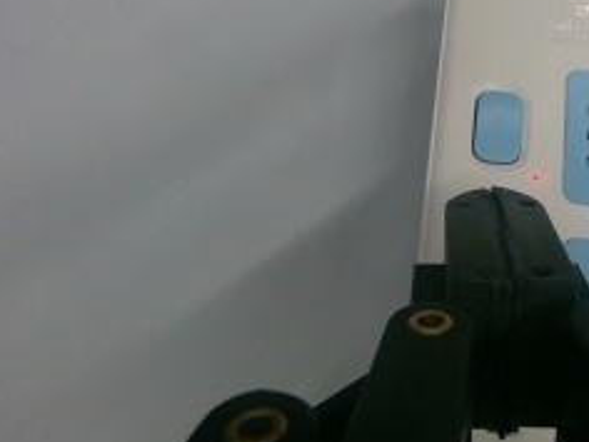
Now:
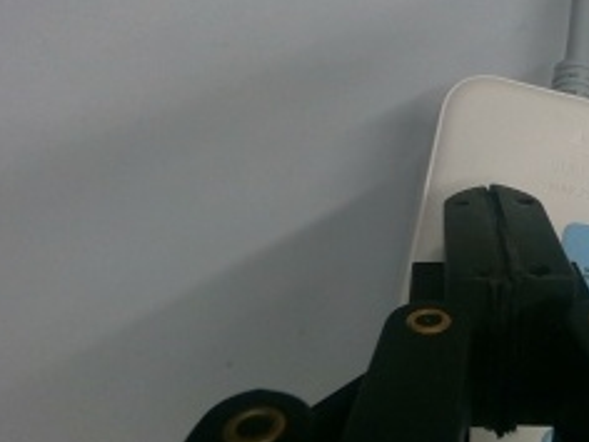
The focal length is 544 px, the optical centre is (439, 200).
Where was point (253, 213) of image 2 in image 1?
[298, 109]
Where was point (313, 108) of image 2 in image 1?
[336, 12]
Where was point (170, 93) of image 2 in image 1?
[212, 16]
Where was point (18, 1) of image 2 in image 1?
out of view
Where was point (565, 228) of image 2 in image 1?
[568, 76]
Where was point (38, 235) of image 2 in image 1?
[126, 147]
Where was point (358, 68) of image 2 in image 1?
out of view
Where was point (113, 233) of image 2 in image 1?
[185, 138]
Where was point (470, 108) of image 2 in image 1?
out of view
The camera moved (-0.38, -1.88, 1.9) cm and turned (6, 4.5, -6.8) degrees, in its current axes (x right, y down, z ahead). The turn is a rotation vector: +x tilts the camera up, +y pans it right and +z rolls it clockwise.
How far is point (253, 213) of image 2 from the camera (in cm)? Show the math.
In image 1: (298, 109)
Lens distortion: small
Corrected for the turn = (298, 109) rotated by (-6, -4.5, 6.8) degrees = (262, 147)
Shift in y = 147 - 213 = -66 px
Pixels from centre = 147 - 200 = -53 px
Depth = (focal length * move down - pixels from centre * move ahead) / shift = (544 * (-1.88) - (-53) * 1.9) / (-66) = (-1022.72 - (-100.7)) / (-66) = -922.02 / (-66) = 14.0 cm
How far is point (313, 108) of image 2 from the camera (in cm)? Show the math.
In image 1: (336, 12)
Lens distortion: small
Corrected for the turn = (336, 12) rotated by (-6, -4.5, 6.8) degrees = (315, 58)
Shift in y = 58 - 108 = -50 px
Pixels from centre = 58 - 200 = -142 px
Depth = (focal length * move down - pixels from centre * move ahead) / shift = (544 * (-1.88) - (-142) * 1.9) / (-50) = (-1022.72 - (-269.8)) / (-50) = -752.92 / (-50) = 15.1 cm
